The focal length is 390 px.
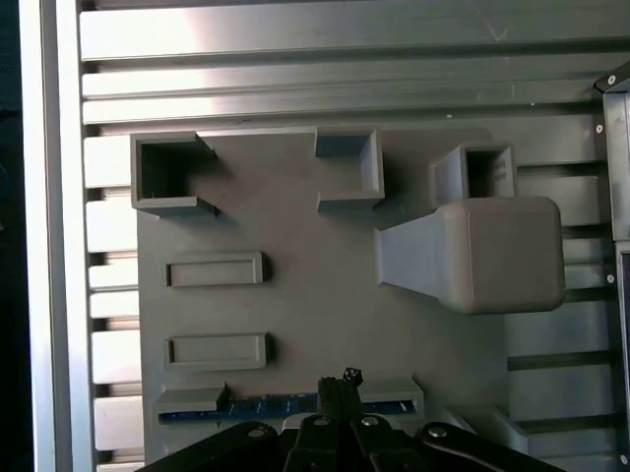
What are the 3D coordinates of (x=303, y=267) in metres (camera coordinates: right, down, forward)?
(-0.006, 0.016, 0.230)

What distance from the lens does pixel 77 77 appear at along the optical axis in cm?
23.8

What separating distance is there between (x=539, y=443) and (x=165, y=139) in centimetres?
28.1

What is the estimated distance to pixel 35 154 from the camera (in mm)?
235

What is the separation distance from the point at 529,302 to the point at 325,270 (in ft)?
0.47

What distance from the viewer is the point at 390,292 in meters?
0.23

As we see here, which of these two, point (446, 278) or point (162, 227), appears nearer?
point (446, 278)

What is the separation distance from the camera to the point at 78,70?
0.24 meters

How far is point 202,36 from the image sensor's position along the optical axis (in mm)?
241

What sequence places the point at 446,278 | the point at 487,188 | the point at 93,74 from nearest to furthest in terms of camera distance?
1. the point at 446,278
2. the point at 487,188
3. the point at 93,74

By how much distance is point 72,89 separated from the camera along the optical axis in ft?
0.78

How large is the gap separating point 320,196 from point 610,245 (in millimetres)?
188

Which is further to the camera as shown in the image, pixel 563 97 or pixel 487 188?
pixel 563 97

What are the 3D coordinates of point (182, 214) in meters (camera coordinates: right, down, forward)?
(-0.074, -0.015, 0.220)

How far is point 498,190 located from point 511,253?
12.7 cm

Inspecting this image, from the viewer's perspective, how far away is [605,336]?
0.790ft

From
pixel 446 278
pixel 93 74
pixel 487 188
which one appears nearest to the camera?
pixel 446 278

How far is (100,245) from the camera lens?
0.23 m

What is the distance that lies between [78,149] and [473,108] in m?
0.25

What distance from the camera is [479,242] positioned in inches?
3.72

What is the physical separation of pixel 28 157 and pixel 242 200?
13.5 centimetres

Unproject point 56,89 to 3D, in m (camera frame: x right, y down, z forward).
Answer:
(-0.159, -0.094, 0.238)

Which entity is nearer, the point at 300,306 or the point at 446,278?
the point at 446,278
